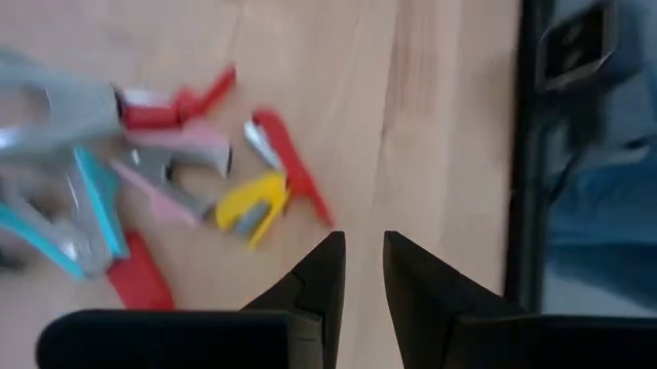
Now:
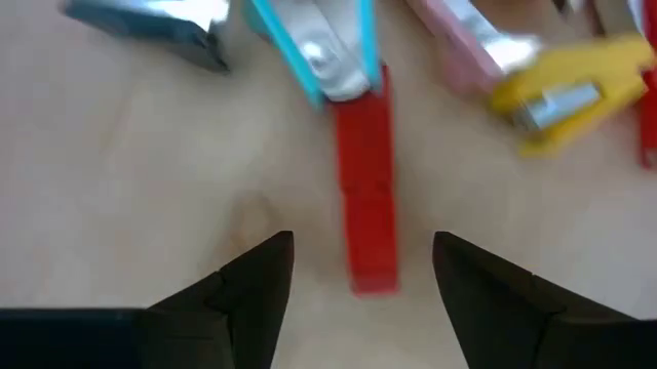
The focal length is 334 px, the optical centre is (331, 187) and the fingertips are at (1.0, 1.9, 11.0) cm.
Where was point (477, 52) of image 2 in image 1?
[185, 208]
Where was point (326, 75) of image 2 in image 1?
[87, 260]
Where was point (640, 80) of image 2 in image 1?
[284, 190]
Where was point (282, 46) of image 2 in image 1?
[48, 252]
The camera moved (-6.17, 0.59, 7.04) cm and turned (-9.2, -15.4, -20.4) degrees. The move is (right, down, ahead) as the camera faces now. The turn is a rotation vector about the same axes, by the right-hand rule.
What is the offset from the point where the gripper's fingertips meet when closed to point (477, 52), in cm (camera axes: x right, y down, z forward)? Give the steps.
Match in image 1: (185, 208)
Lens distortion: small
With the camera's turn undone = (185, 208) rotated by (9.2, 15.4, 20.4) degrees = (291, 122)
Shift in x = 291 - 477 = -186 px
Pixels from centre = 291 - 331 = -40 px
Depth = (focal length × move right - pixels from centre × move ahead) / shift = (334 × (-6.17) - (-40) × 7.04) / (-186) = (-2060.78 - (-281.6)) / (-186) = -1779.18 / (-186) = 9.6 cm
Right of the camera = (x - centre x) × depth / focal length = (477 - 331) × 9.6 / 334 = 4.2 cm
Down from the camera = (y - centre y) × depth / focal length = (52 - 187) × 9.6 / 334 = -3.9 cm
From the fingertips = (right, down, depth) - fingertips = (4.2, -3.9, 9.6) - (1.0, 1.9, 11.0) = (3.2, -5.8, -1.4) cm
Between the fingers? no
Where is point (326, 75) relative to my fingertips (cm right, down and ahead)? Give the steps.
Match in image 1: (87, 260)
Lens distortion: small
With the camera's turn undone = (87, 260) rotated by (9.2, 15.4, 20.4) degrees = (204, 138)
Shift in x = 204 - 326 = -122 px
Pixels from centre = 204 - 331 = -127 px
Depth = (focal length × move right - pixels from centre × move ahead) / shift = (334 × (-6.17) - (-127) × 7.04) / (-122) = (-2060.78 - (-894.08)) / (-122) = -1166.7 / (-122) = 9.6 cm
Right of the camera = (x - centre x) × depth / focal length = (326 - 331) × 9.6 / 334 = -0.1 cm
Down from the camera = (y - centre y) × depth / focal length = (75 - 187) × 9.6 / 334 = -3.2 cm
From the fingertips = (right, down, depth) - fingertips = (-0.1, -3.2, 9.6) - (1.0, 1.9, 11.0) = (-1.1, -5.1, -1.4) cm
Between the fingers? no
